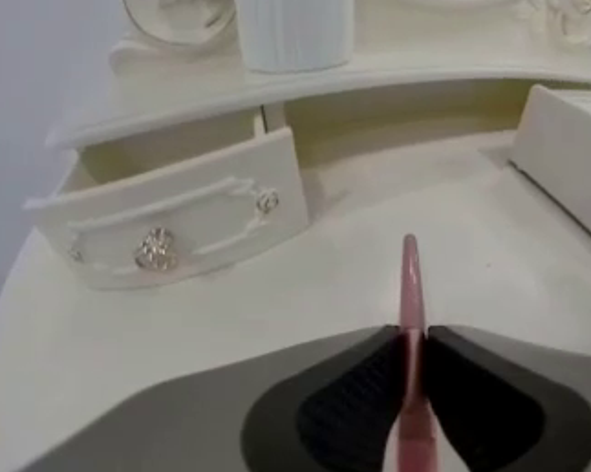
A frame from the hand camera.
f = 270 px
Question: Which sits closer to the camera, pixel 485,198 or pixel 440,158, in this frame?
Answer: Pixel 485,198 is closer.

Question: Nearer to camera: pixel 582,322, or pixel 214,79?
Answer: Pixel 582,322, it seems.

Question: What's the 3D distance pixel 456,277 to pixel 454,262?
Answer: Roughly 1.2 cm in a straight line.

